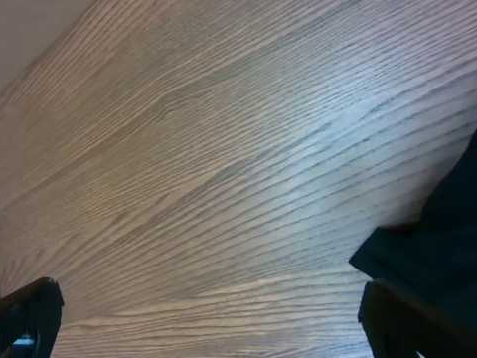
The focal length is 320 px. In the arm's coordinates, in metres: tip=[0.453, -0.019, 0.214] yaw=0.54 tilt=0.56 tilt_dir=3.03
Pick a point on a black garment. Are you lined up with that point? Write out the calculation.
Black garment: pixel (471, 219)
Going straight down, the gripper lands at: (321, 194)
Gap right in the image: about 0.105 m
Gap up in the image: about -0.007 m
Image right, in the arm's axes = (cos(yaw), sin(yaw)) = (cos(0.54), sin(0.54)) = (0.858, 0.514)
Image up, in the arm's axes = (-sin(yaw), cos(yaw)) = (-0.514, 0.858)
Move = gap right * image right + gap up * image up = 0.105 * (0.858, 0.514) + (-0.007) * (-0.514, 0.858) = (0.094, 0.048) m
Target = tip + move = (0.453, -0.019) + (0.094, 0.048) = (0.547, 0.029) m
Distance to move = sqrt(0.094^2 + 0.048^2) = 0.106 m
Lined up (within 0.02 m)? 0.106 >= 0.02, so no
